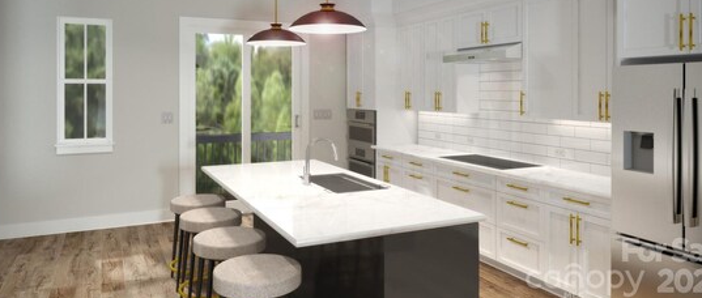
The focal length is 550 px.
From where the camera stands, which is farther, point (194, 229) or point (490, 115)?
point (490, 115)

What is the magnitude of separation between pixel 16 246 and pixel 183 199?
6.89ft

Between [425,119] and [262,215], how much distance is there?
3.66 meters

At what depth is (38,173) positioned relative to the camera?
214 inches

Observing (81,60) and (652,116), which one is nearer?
(652,116)

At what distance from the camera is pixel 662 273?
2924 millimetres

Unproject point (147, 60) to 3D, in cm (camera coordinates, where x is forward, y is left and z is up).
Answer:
(579, 218, 94)

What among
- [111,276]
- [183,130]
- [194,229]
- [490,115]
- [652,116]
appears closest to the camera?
[652,116]

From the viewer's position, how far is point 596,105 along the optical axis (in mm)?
3699

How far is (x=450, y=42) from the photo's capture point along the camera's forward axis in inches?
202

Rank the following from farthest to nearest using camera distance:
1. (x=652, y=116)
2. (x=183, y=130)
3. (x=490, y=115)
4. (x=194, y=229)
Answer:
(x=183, y=130), (x=490, y=115), (x=194, y=229), (x=652, y=116)

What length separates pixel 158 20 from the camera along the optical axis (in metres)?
5.81

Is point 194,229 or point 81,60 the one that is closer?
point 194,229

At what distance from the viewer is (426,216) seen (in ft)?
8.68

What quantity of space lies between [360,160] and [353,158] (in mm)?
204

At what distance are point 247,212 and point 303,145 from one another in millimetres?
1049

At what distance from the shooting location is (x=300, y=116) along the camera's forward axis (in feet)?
21.7

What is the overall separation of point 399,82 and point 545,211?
8.64 ft

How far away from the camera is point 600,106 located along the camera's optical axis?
12.0 feet

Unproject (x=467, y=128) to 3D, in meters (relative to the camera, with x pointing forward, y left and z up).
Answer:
(5.42, -1.15, 0.20)

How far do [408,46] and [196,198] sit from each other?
284cm

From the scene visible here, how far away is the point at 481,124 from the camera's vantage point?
17.1ft

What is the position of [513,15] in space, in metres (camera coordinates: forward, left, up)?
(4.38, -1.29, 1.07)
